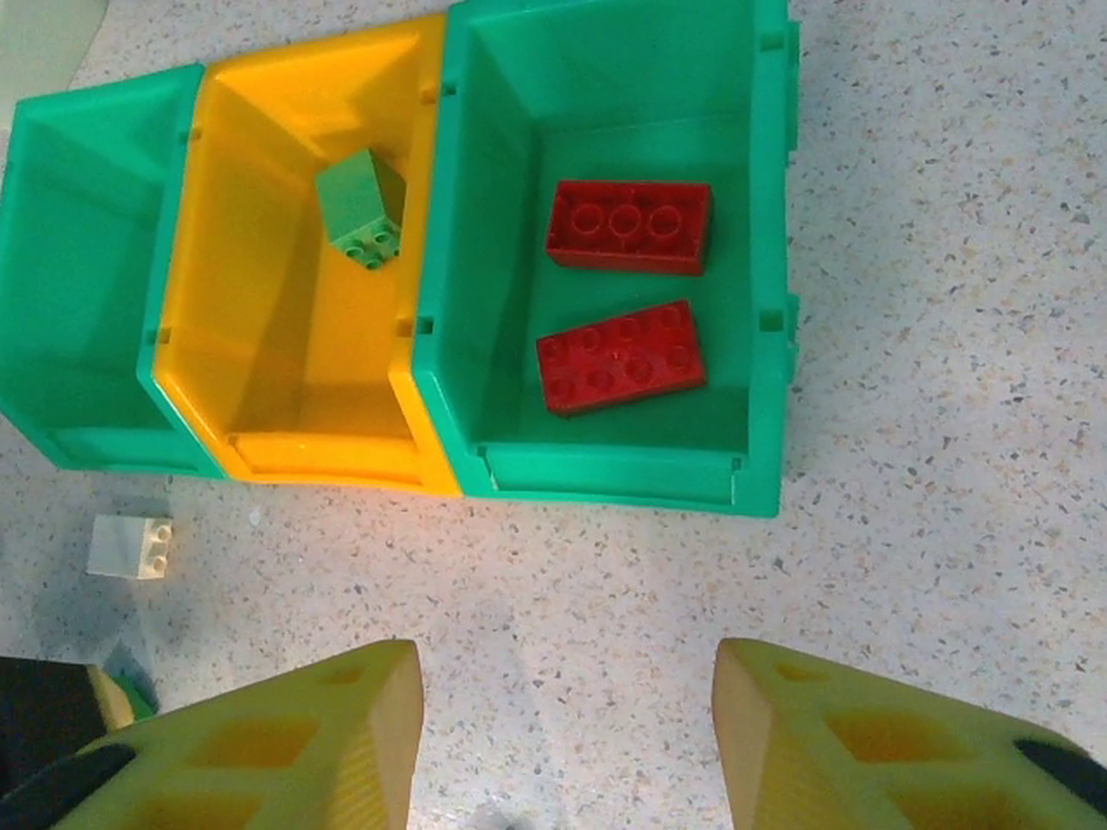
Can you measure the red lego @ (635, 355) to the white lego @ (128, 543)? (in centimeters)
28.3 centimeters.
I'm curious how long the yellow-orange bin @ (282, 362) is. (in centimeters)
18.1 centimeters.
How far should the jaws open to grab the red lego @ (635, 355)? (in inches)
1.3 inches.
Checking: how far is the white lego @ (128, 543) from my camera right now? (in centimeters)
35.1 centimeters.
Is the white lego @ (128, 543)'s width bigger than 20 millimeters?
Yes.
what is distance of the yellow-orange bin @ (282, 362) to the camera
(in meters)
0.327 meters.
